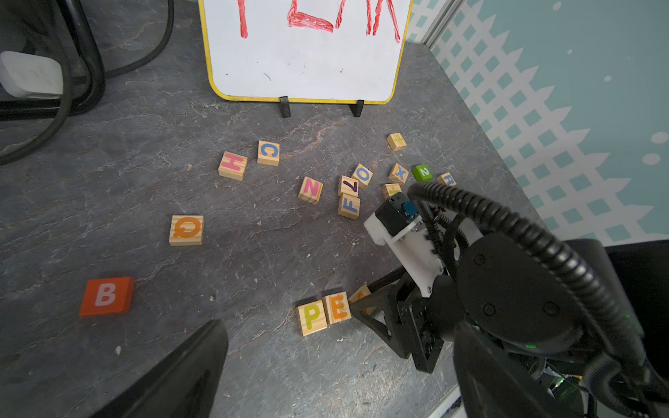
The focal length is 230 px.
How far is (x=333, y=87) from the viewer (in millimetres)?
418

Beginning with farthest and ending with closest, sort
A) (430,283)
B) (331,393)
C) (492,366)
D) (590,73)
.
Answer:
(590,73), (331,393), (430,283), (492,366)

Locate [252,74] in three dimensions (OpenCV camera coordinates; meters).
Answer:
(-0.124, -0.175, 0.341)

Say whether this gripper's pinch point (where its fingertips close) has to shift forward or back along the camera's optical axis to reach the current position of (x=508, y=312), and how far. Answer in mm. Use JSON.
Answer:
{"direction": "forward", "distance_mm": 33}

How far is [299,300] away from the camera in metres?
0.288

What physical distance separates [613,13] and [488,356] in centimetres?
74.8

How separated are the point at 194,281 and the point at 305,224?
145mm

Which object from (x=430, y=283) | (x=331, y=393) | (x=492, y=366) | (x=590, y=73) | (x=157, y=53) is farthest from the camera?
(x=590, y=73)

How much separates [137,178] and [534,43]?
846 millimetres

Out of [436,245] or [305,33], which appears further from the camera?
[305,33]

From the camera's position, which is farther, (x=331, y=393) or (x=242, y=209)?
(x=242, y=209)

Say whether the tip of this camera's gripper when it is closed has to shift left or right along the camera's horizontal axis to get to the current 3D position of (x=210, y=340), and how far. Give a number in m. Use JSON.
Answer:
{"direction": "left", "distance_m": 0.047}

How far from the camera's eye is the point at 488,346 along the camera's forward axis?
0.077 m

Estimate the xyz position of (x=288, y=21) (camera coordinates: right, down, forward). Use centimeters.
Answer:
(-7.0, -24.3, 33.6)

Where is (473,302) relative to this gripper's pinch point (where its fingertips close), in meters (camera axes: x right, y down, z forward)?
(0.082, 0.006, 0.045)

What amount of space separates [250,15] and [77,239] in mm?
311

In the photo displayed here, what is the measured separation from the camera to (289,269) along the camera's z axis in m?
0.299

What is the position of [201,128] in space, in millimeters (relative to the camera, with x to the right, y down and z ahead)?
(-193, -99, 332)

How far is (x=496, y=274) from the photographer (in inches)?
5.37

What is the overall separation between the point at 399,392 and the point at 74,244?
1.263ft

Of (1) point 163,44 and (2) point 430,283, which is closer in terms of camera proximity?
(2) point 430,283

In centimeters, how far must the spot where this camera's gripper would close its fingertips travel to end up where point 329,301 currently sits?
20.1

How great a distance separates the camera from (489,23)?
0.642m

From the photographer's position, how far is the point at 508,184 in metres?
0.594

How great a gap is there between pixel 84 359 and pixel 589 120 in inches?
35.02

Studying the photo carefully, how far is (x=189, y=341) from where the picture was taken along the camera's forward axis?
80 mm

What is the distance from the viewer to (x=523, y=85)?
60.4 centimetres
